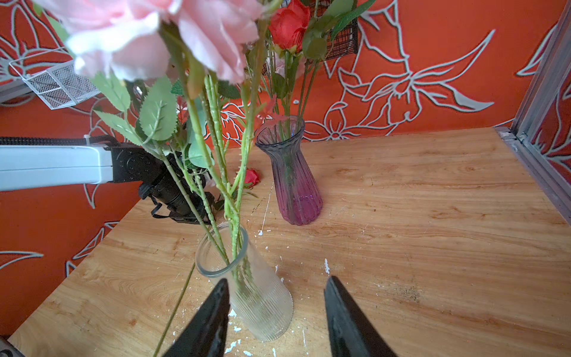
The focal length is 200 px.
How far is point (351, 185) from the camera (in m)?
0.515
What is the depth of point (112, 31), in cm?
6.0
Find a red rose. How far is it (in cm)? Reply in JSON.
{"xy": [290, 19], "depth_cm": 27.0}
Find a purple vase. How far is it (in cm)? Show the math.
Location: (300, 202)
Opposite edges: (276, 119), (301, 225)
Apparent size = √((301 − 276)² + (225 − 119)²) = 109 px
Real size ≈ 22.8 cm
Distance from the camera = focal length × real size / apparent size = 200 × 22.8 / 109 = 41.8 cm
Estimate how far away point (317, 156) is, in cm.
64.5
